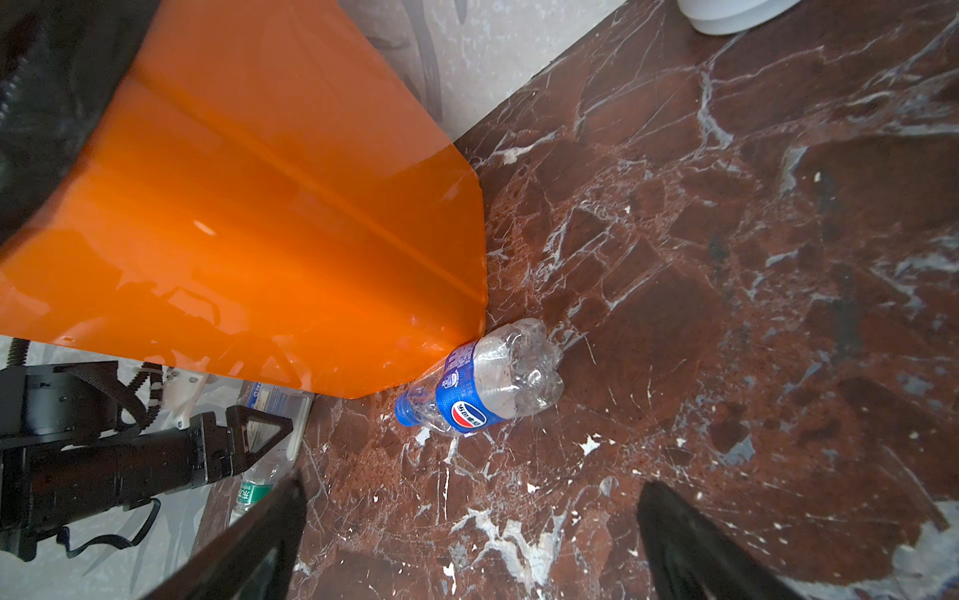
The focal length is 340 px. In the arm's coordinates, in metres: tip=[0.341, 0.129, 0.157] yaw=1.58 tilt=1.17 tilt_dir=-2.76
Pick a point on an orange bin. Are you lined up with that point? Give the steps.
Orange bin: pixel (254, 236)
Where the gripper would land, going straight down: (635, 509)
Error right in the picture ≈ -0.093 m
Error up in the picture ≈ 0.111 m
Picture right, in the arm's axes = (cos(yaw), sin(yaw)) = (cos(1.58), sin(1.58)) = (-0.009, 1.000)
Picture up, in the arm's axes = (-sin(yaw), cos(yaw)) = (-1.000, -0.009)
Move = error right × picture right + error up × picture up = -0.093 × (-0.009, 1.000) + 0.111 × (-1.000, -0.009) = (-0.110, -0.094) m
Goal = tip + move = (0.341, 0.129) + (-0.110, -0.094) = (0.231, 0.035) m
Distance to move = √((-0.110)² + (-0.094)²) = 0.145 m
Lined up (within 0.02 m)? 0.145 ≥ 0.02, so no
